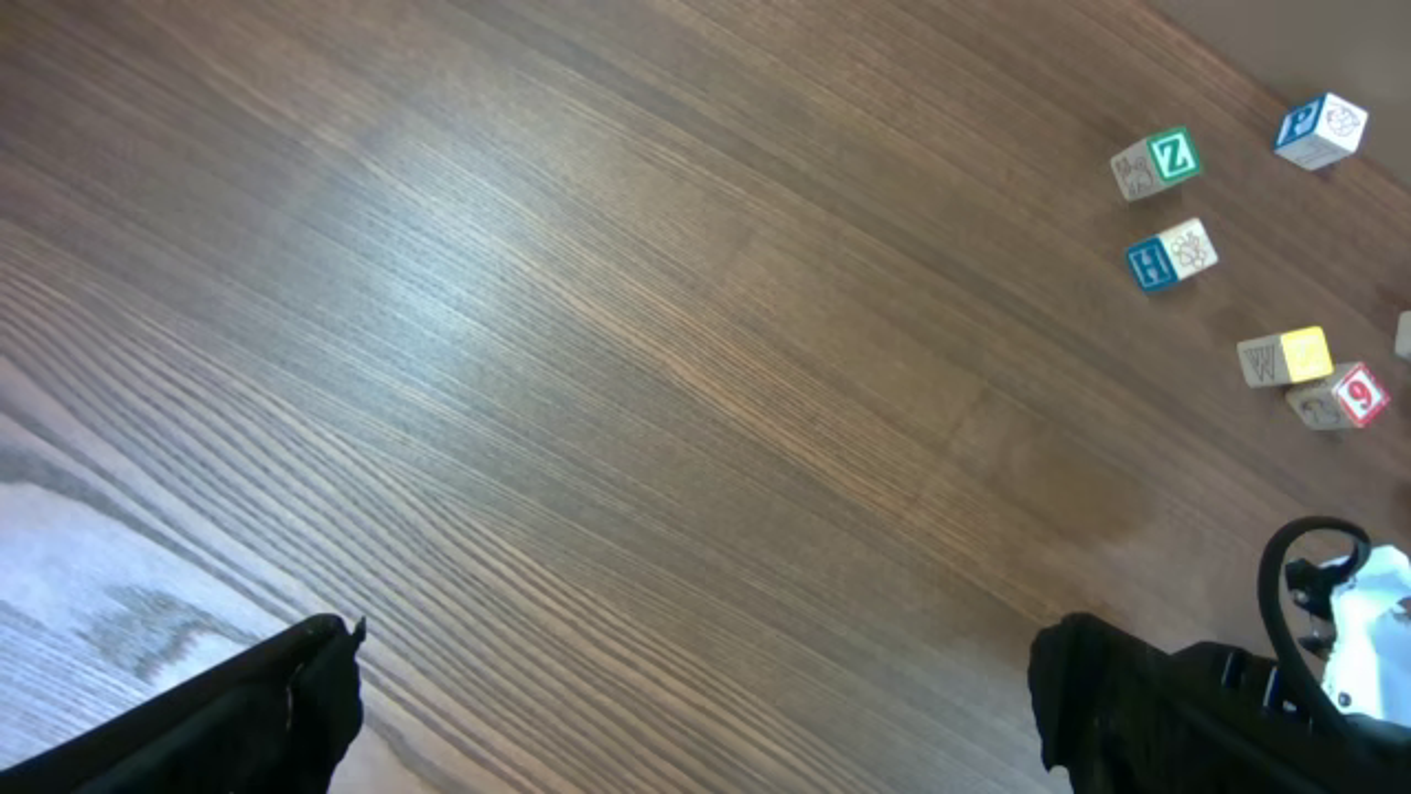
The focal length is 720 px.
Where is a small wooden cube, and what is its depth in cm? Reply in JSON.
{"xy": [1339, 400], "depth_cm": 42.6}
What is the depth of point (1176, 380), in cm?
44.6
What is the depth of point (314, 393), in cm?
37.5
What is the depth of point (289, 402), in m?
0.373
